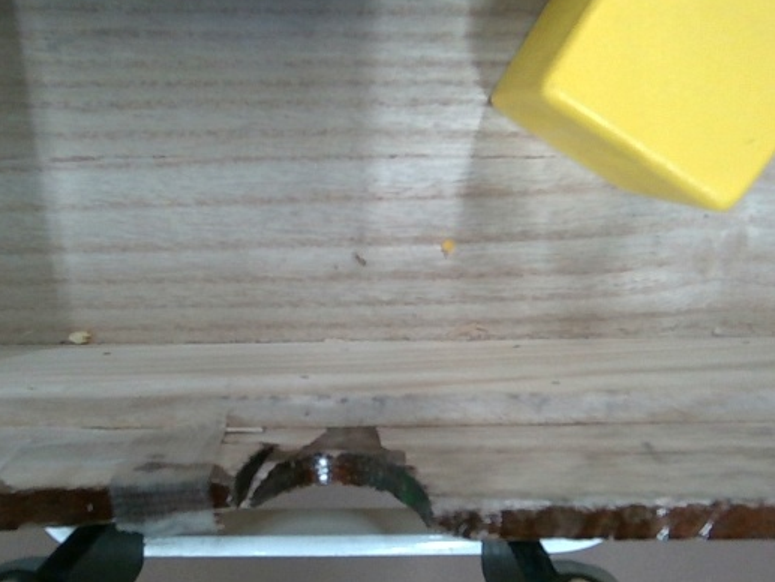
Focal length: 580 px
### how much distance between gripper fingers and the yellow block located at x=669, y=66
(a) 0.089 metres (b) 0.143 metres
b

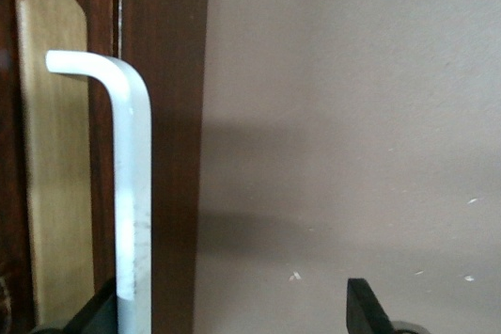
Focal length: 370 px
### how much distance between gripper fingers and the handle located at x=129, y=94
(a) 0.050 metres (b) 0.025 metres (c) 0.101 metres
c

